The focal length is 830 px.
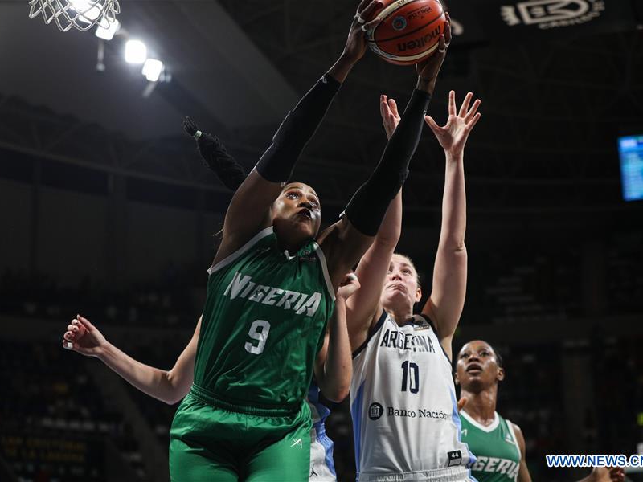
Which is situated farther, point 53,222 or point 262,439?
point 53,222

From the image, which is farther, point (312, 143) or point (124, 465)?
point (312, 143)

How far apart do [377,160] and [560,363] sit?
6.71 meters

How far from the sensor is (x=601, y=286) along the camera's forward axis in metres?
21.5

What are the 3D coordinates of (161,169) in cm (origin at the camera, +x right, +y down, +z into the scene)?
(-406, -180, 2098)

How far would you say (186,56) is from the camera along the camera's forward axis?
13.3 m

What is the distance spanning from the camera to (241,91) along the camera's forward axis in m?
14.6

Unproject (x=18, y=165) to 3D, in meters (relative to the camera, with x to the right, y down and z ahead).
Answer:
(-6.95, -1.75, 19.01)

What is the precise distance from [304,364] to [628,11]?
7525 mm

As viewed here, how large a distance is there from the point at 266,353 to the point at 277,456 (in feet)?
1.13

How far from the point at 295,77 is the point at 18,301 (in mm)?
7609

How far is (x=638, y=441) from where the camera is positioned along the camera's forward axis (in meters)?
17.0

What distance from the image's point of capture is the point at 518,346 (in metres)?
20.9

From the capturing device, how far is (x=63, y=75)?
51.0 ft

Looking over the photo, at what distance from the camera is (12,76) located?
15.7 meters

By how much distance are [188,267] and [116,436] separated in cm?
633

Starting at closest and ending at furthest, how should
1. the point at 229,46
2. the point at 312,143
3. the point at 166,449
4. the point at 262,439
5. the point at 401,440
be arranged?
the point at 262,439 < the point at 401,440 < the point at 229,46 < the point at 166,449 < the point at 312,143

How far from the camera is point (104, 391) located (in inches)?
689

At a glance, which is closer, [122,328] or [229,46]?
[229,46]

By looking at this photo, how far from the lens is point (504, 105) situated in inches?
787

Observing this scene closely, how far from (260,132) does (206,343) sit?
1640 cm

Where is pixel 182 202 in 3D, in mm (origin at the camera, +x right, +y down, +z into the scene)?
(-3697, -1018, 22111)

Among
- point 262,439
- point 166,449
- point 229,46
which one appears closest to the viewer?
point 262,439
